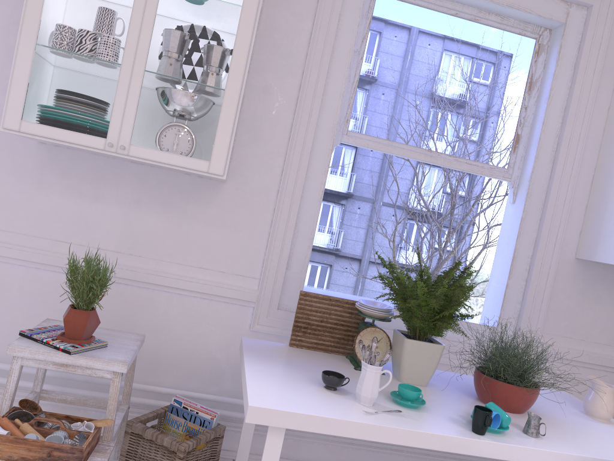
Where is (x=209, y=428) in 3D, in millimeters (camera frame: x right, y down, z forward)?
(-385, 780, 2100)

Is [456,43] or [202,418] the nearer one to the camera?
[202,418]

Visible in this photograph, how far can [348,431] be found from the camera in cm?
153

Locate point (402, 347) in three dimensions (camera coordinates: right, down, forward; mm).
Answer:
(360, 439, 2003)

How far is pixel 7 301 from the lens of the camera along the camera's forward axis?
7.63 feet

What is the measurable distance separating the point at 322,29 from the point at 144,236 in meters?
1.25

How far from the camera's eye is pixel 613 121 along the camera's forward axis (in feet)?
8.66

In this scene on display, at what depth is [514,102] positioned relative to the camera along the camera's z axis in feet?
9.08

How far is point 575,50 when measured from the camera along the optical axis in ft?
8.79

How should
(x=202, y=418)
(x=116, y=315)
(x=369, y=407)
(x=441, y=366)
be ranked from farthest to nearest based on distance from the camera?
1. (x=441, y=366)
2. (x=116, y=315)
3. (x=202, y=418)
4. (x=369, y=407)

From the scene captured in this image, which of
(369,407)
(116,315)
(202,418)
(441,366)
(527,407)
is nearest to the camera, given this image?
(369,407)

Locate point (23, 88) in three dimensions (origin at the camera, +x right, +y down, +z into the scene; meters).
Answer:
(-1.02, -0.51, 1.91)

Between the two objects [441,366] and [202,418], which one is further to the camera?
[441,366]

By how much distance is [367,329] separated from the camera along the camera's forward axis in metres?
2.11

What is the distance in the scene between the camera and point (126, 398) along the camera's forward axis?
7.23ft

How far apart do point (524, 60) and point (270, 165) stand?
4.77 ft

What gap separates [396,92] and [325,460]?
1833 mm

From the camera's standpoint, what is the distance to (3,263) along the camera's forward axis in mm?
2311

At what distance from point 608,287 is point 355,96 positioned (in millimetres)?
1631

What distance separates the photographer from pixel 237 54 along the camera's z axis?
6.61ft

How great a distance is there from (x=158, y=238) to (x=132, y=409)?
788 mm

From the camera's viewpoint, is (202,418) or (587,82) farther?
(587,82)

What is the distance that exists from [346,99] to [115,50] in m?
1.12
